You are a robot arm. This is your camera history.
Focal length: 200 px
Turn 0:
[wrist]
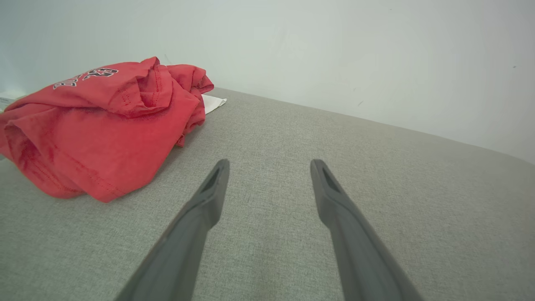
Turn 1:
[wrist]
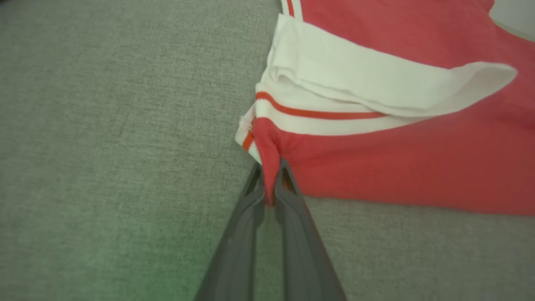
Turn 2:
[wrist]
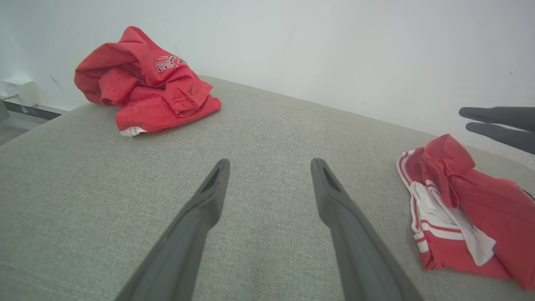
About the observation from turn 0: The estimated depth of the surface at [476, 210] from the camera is 27.0 centimetres.
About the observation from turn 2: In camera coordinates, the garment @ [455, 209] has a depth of 23.6 centimetres.
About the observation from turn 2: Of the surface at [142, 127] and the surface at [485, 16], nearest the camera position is the surface at [142, 127].
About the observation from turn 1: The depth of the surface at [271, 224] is 9.9 centimetres.
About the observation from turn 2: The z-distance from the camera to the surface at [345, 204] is 7.7 centimetres.
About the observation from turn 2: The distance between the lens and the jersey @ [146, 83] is 27.7 centimetres.
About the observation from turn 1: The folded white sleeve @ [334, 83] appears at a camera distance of 12.2 centimetres.
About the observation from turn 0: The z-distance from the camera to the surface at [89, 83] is 21.2 centimetres.
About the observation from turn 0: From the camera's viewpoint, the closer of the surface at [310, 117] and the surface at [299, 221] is the surface at [299, 221].
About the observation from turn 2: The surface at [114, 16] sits 55.6 centimetres from the camera.
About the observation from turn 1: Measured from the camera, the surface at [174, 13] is 13.2 centimetres away.
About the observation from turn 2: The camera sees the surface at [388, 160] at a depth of 32.2 centimetres.
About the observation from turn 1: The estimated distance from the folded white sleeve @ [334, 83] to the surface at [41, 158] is 16.0 centimetres.
